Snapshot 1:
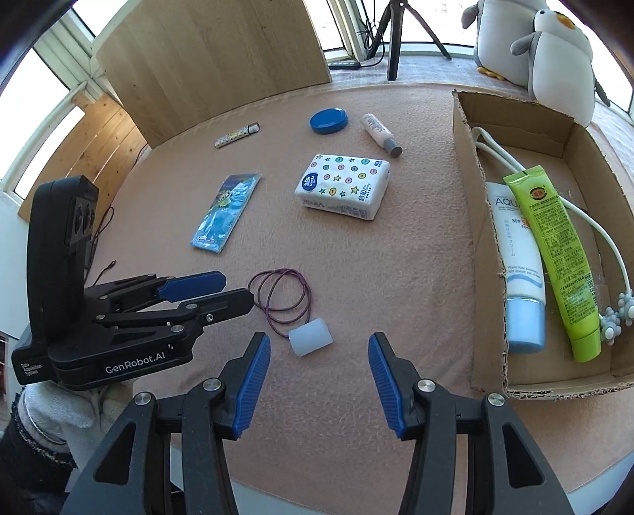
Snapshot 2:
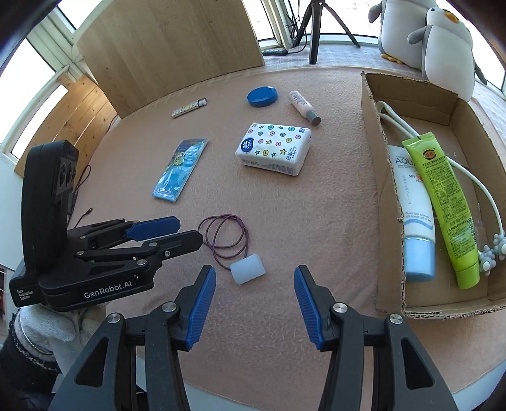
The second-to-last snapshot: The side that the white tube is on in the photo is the right.
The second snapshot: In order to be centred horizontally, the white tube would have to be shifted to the left.
